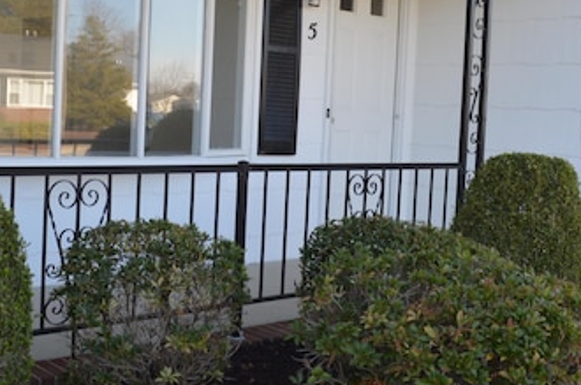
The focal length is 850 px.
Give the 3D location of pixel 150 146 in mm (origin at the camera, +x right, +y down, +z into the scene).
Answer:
(-945, -308, 5665)

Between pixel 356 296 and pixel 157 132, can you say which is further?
pixel 157 132

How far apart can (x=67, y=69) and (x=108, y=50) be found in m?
0.34

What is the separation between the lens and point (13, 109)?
16.2 ft

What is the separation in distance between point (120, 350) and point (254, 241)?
3.31m

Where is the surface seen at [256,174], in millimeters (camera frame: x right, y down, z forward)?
(-258, -131, 6311)

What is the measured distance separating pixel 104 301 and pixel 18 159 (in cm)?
208

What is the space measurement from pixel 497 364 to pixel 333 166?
7.66 ft

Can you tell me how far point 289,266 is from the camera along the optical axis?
6.35m

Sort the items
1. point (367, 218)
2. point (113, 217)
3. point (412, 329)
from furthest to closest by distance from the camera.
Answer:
1. point (113, 217)
2. point (367, 218)
3. point (412, 329)

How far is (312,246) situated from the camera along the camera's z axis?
14.0 ft

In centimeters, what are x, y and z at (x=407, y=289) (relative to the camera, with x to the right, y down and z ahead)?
(42, 35, 317)

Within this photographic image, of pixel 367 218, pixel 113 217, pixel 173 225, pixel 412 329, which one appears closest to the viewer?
pixel 412 329

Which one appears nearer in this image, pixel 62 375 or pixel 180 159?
pixel 62 375

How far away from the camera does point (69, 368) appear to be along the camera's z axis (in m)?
3.29

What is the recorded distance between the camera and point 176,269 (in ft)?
10.7

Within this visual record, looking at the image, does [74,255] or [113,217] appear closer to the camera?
[74,255]

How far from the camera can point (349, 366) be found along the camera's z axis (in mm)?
3086

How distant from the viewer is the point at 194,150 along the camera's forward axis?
5974 millimetres

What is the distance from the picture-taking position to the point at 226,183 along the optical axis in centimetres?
614

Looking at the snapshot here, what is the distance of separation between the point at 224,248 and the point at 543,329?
1246mm

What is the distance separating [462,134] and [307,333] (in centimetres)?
317

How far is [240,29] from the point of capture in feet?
20.5
